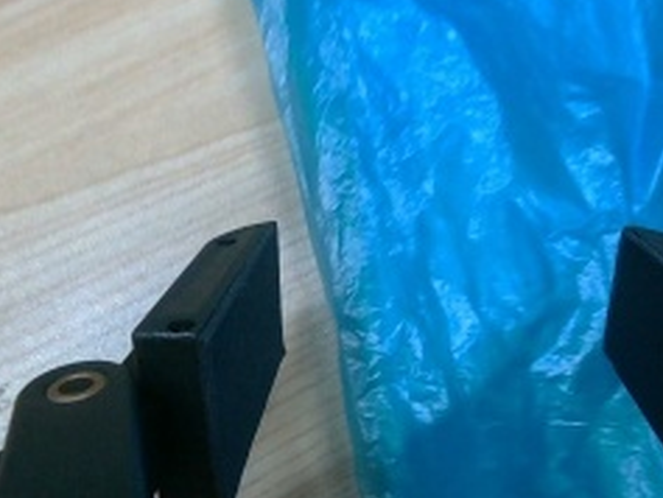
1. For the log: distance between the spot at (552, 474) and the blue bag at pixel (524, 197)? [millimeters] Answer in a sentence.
As the crow flies, the spot at (552, 474) to the blue bag at pixel (524, 197) is 53 millimeters.
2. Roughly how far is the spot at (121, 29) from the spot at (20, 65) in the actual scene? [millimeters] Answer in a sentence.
Taking depth into account, the spot at (121, 29) and the spot at (20, 65) are 23 millimeters apart.
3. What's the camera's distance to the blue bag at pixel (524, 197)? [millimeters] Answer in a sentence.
The blue bag at pixel (524, 197) appears at a camera distance of 121 millimeters.
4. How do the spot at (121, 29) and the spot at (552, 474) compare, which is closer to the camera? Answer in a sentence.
Looking at the spot at (121, 29) and the spot at (552, 474), the camera sits closer to the spot at (552, 474).
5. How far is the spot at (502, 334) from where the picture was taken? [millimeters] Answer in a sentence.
The depth of the spot at (502, 334) is 111 millimeters.
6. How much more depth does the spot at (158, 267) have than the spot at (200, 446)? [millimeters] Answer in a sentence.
The range offset of the spot at (158, 267) beyond the spot at (200, 446) is 51 millimeters.
